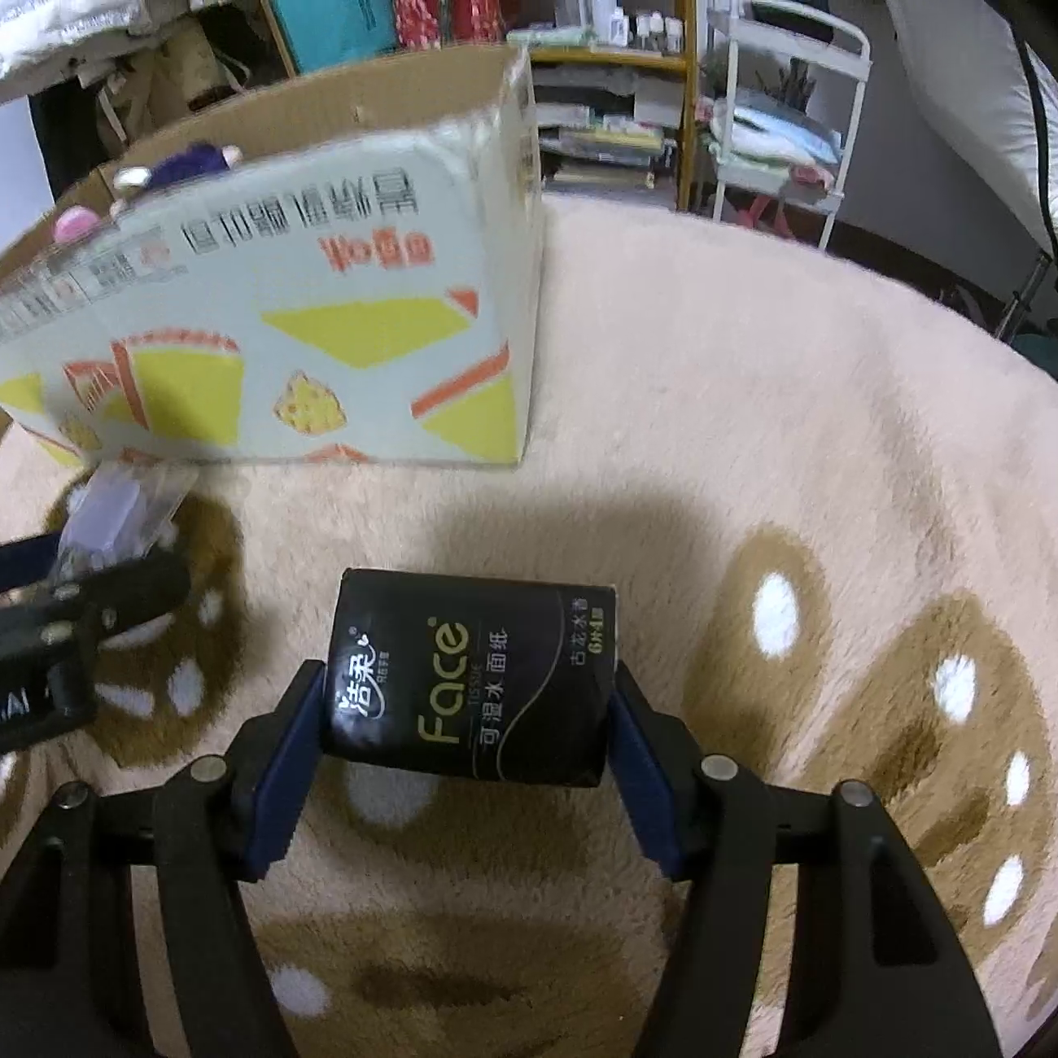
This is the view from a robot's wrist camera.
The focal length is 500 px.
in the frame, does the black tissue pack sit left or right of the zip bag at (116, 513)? right
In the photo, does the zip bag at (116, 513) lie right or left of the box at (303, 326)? left
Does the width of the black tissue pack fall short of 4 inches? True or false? True
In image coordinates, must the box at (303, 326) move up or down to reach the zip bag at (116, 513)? down
